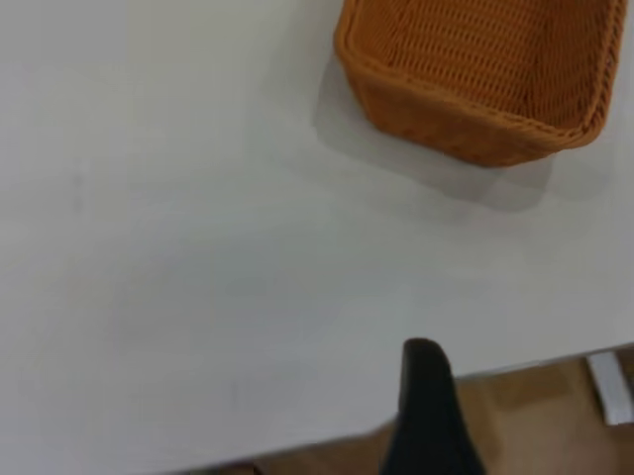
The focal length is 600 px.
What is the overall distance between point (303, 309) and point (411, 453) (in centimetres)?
35.7

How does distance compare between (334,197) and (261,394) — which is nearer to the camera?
(261,394)

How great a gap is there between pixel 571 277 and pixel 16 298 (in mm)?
408

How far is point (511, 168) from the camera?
20.13 inches

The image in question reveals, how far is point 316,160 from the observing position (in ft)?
1.64

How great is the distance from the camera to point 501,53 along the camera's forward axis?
1.770ft

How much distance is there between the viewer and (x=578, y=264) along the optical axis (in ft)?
1.57

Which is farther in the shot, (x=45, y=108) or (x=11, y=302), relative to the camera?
(x=45, y=108)

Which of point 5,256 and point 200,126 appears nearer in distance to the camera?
point 5,256

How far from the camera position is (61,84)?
0.51 metres

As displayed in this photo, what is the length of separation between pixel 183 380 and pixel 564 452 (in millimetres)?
1020

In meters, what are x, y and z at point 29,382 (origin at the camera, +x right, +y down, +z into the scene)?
(-0.194, 0.091, 0.403)

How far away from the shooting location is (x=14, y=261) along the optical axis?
17.26 inches

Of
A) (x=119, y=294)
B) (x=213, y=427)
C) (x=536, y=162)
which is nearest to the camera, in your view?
(x=213, y=427)

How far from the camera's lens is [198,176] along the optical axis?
483 millimetres

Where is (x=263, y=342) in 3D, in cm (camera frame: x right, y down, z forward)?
(-4.3, 7.0, 42.8)

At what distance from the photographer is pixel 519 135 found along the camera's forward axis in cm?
41.4

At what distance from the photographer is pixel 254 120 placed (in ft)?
1.68

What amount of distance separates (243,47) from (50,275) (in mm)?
257

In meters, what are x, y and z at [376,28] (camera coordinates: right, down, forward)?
(0.043, -0.179, 0.503)

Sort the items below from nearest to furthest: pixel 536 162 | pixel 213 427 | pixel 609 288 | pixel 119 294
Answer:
pixel 213 427 < pixel 119 294 < pixel 609 288 < pixel 536 162

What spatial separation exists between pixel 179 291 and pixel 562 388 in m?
1.03

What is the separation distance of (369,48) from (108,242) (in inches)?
10.06
